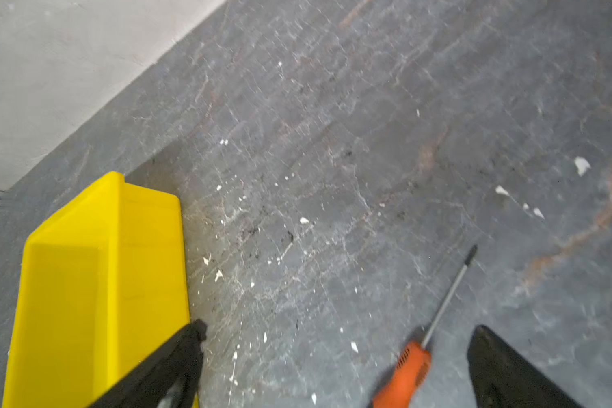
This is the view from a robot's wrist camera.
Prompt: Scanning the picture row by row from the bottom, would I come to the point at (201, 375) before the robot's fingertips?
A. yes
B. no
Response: A

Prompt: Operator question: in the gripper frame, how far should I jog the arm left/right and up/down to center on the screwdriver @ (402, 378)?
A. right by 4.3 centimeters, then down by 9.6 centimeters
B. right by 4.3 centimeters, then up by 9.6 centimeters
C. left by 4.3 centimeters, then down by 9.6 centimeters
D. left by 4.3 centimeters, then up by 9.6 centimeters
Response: A

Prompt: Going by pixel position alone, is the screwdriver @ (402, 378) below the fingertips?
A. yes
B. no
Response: A

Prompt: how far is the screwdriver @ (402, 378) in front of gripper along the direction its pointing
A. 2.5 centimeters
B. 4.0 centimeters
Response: B

